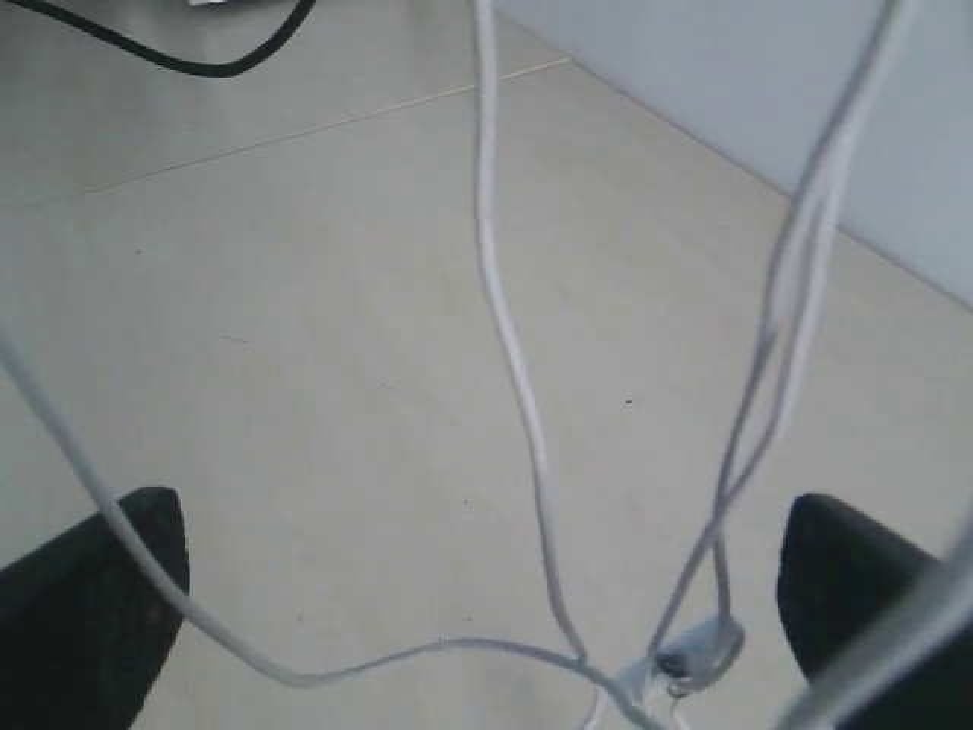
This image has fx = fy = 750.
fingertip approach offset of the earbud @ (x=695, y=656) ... 6.7 inches
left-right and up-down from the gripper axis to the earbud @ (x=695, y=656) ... Right by 3.9 inches, down by 7.3 inches
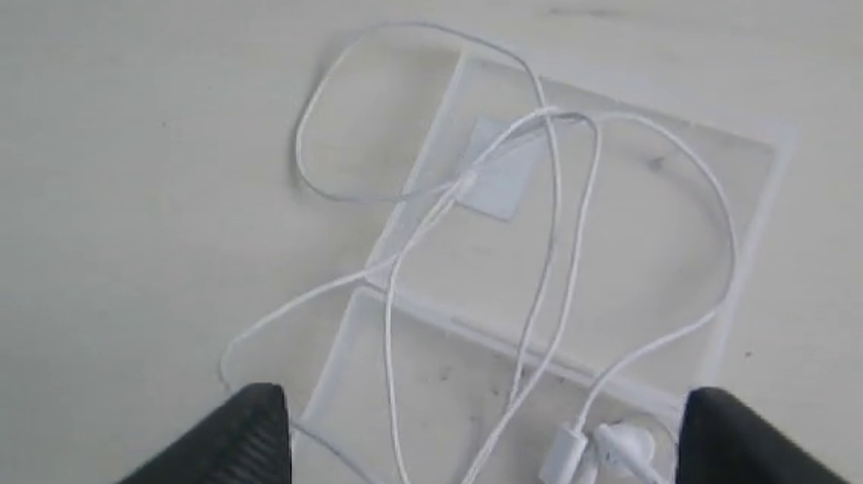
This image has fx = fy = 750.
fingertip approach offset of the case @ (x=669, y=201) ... 5.1 inches
